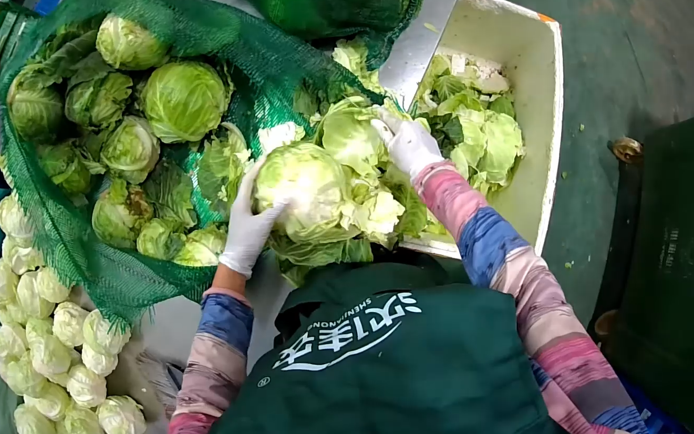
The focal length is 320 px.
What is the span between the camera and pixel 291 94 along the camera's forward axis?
0.556 m

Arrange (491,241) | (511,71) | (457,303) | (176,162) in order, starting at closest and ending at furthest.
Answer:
(457,303) < (491,241) < (176,162) < (511,71)

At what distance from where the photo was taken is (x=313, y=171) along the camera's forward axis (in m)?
0.444

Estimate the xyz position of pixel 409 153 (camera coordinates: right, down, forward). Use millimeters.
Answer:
(90, -90, 449)

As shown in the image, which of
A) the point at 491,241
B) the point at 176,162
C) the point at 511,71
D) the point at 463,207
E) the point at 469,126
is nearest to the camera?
the point at 491,241

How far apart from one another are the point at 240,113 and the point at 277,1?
0.231 metres

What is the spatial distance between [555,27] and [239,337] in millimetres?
987

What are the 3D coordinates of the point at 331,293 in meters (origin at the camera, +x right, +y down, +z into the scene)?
(-0.021, 0.108, 0.449)

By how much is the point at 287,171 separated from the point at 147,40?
12.23 inches

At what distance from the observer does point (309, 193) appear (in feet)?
1.455

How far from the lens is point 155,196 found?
589 millimetres

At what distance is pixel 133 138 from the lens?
48.2 centimetres

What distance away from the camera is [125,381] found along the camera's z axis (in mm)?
620

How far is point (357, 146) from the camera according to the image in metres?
0.537

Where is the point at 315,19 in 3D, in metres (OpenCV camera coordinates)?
(-0.046, -0.318, 0.448)

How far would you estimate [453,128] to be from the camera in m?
0.724

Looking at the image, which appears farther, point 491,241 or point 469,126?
point 469,126

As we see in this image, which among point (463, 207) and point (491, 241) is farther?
point (463, 207)

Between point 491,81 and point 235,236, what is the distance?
3.226 ft

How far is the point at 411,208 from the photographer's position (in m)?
0.672

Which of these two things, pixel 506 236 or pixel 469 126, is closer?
pixel 506 236

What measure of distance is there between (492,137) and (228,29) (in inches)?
25.81

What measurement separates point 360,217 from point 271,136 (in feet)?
0.713
